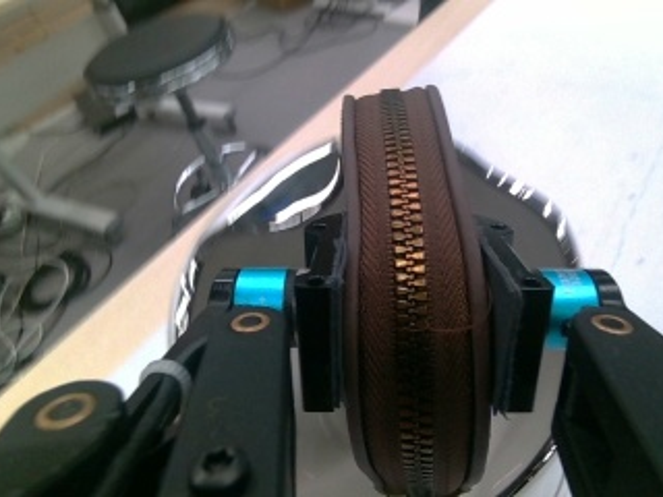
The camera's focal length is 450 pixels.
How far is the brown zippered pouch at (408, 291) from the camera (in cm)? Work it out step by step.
Physical size: about 2.7 cm
Opposite edges: (347, 292), (486, 290)
Size in pixels = sqrt((486 - 347)^2 + (292 - 290)^2) = 139 px
Depth = focal length * physical size / size in pixels = 450 * 2.7 / 139 = 8.7 cm
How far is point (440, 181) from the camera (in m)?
0.097
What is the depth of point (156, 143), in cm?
170.3
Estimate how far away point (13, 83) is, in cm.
136.9
